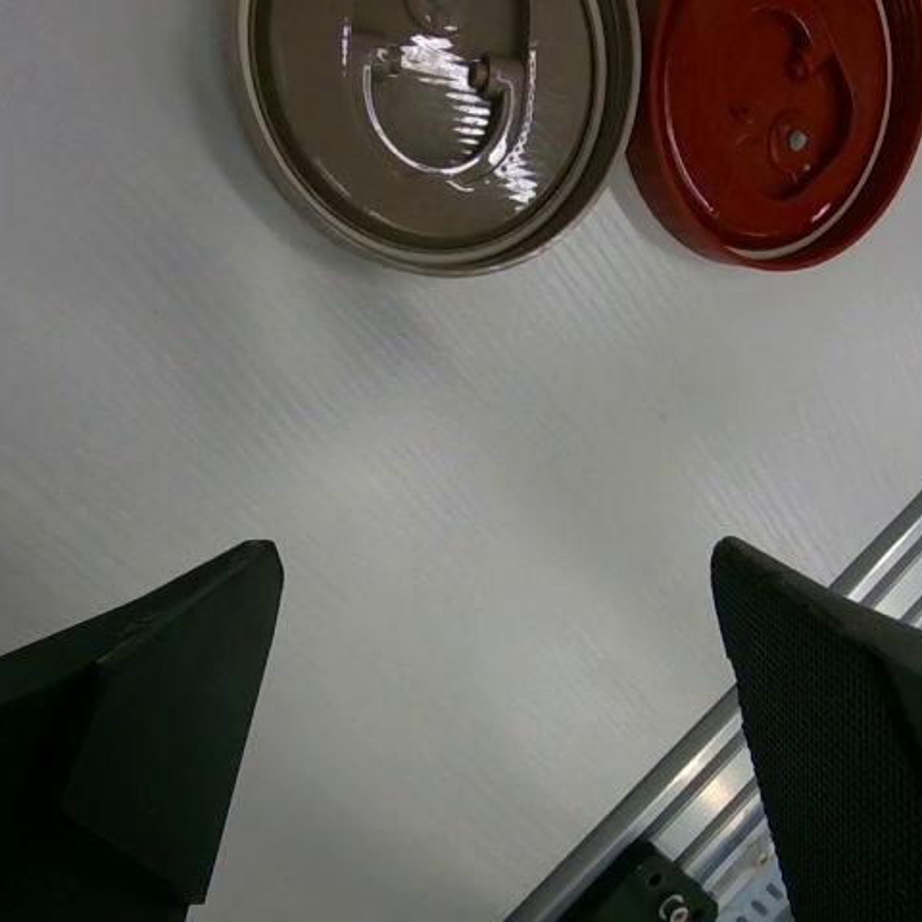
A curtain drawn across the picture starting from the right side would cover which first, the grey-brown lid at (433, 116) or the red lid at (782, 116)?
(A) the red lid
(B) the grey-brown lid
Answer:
A
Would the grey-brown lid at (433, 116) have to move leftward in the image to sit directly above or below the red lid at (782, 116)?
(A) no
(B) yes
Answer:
A
